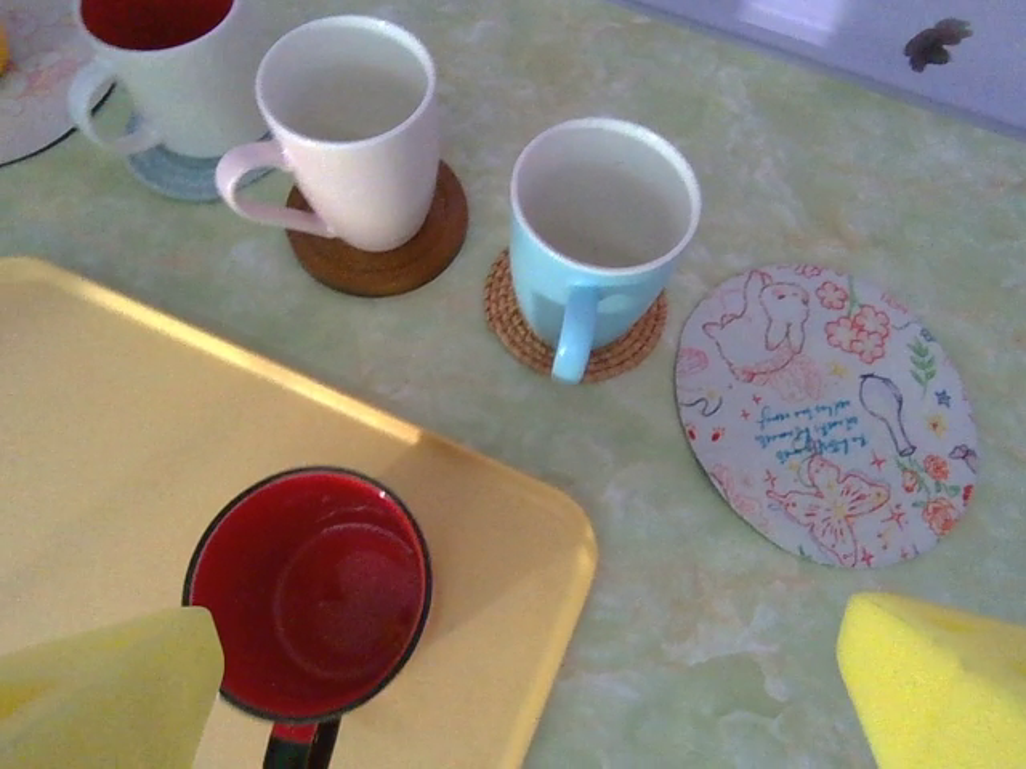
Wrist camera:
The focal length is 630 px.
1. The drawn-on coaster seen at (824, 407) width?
I'd say 18.1 cm.
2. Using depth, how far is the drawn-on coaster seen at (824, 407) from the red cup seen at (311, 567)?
I'd say 28.9 cm.
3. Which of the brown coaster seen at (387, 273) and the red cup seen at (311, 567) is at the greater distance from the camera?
The brown coaster is farther.
